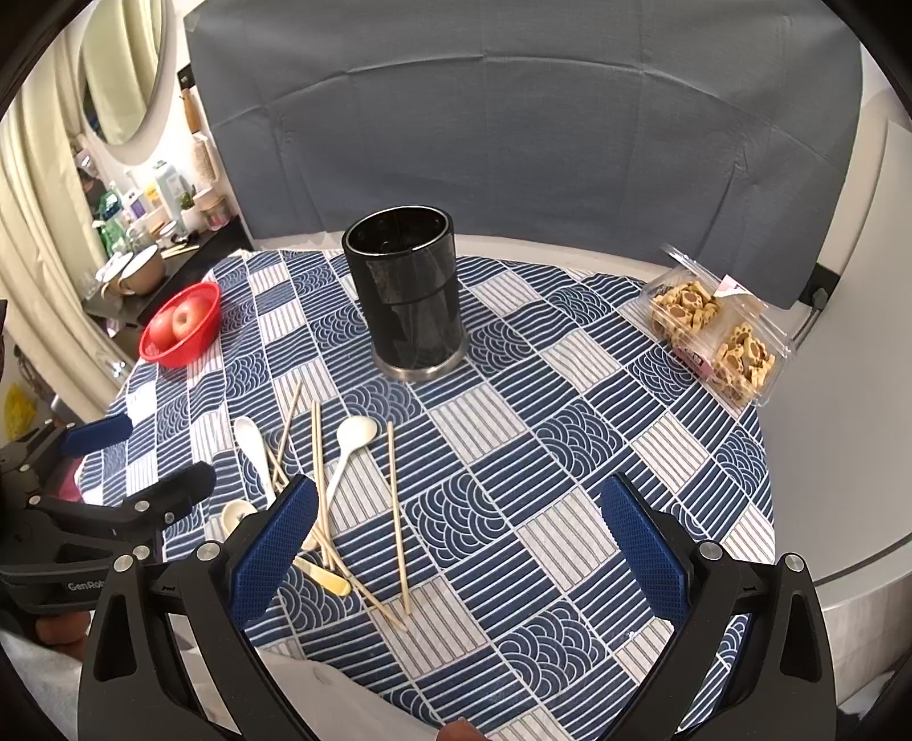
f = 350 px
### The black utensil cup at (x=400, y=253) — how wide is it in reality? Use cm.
roughly 9.5 centimeters

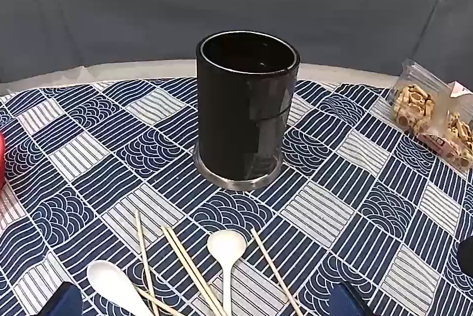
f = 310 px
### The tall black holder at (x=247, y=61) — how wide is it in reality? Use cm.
roughly 9.7 centimeters

